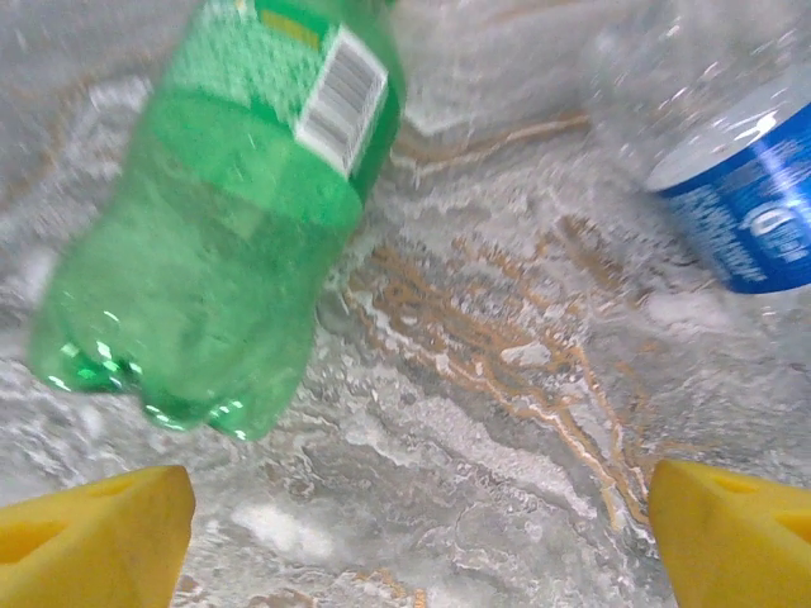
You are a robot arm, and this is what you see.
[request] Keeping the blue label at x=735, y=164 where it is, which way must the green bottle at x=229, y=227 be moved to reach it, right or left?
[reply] right
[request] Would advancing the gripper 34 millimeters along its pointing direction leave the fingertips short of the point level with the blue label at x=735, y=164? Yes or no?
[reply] yes
